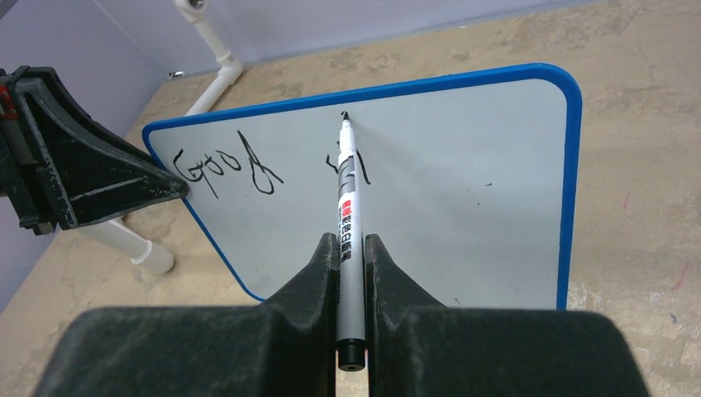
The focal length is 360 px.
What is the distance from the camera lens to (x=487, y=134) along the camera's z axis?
176 mm

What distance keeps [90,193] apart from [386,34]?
522 millimetres

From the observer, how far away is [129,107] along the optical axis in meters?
0.803

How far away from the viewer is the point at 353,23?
62.0 centimetres

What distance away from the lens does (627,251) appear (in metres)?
0.294

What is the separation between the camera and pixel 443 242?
23.5 cm

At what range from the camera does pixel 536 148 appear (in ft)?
0.563

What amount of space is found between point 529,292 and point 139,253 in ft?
1.467

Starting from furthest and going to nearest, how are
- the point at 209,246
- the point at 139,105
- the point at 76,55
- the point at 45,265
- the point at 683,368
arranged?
1. the point at 139,105
2. the point at 76,55
3. the point at 45,265
4. the point at 209,246
5. the point at 683,368

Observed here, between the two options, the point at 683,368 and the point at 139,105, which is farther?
the point at 139,105

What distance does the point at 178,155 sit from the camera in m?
0.275

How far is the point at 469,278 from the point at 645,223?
0.577 ft

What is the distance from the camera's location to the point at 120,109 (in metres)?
0.786

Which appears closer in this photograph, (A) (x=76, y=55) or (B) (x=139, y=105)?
(A) (x=76, y=55)

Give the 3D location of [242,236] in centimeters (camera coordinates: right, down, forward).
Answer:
(-10.1, 2.9, 31.6)

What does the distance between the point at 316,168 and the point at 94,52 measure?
781mm

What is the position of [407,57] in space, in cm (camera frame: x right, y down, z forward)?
(7.6, -21.8, 53.5)

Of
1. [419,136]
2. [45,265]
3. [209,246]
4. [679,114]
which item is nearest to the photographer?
[419,136]

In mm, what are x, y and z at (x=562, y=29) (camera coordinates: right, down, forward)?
(258, -219, 446)

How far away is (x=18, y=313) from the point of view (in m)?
0.582

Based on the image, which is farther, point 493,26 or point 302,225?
point 493,26

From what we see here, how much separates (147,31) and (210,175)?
27.49 inches
